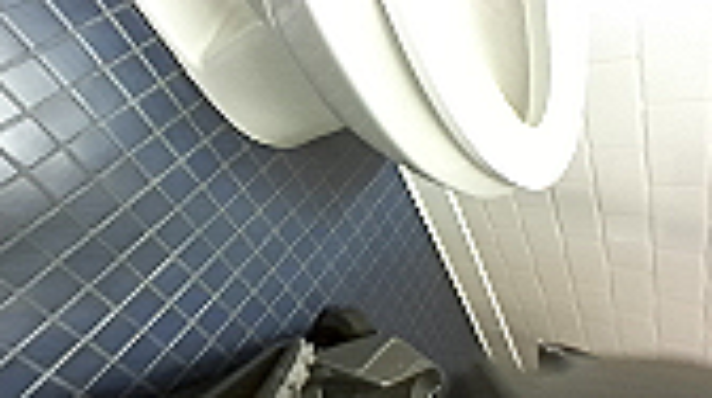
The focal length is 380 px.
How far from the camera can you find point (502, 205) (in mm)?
888

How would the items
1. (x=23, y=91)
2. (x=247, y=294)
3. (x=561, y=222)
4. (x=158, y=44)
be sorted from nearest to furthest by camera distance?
(x=23, y=91) < (x=158, y=44) < (x=247, y=294) < (x=561, y=222)

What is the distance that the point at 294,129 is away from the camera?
1.906 feet

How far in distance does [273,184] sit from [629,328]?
0.90 m

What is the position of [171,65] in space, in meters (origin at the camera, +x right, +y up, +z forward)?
(-0.273, 0.219, 0.576)

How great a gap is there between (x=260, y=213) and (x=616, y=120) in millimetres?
635

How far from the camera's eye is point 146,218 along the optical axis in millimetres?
562

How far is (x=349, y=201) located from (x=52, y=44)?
565mm

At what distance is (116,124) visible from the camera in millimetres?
532

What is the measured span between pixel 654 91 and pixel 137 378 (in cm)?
89.6

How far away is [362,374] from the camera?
1.814 ft

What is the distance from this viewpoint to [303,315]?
30.69 inches

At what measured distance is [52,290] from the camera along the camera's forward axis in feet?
1.61

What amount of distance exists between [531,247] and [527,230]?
5.5cm

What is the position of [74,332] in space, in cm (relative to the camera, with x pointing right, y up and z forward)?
(-37.3, -16.6, 50.9)

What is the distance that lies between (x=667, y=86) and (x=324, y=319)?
71.1 cm

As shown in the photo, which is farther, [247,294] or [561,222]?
[561,222]

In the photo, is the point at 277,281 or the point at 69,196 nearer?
the point at 69,196

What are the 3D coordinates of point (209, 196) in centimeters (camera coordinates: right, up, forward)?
(-23.3, 2.1, 62.6)

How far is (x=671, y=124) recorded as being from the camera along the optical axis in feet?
1.94

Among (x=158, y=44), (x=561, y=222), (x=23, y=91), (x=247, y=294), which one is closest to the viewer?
(x=23, y=91)

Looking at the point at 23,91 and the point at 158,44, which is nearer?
the point at 23,91

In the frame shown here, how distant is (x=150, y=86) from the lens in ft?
1.83
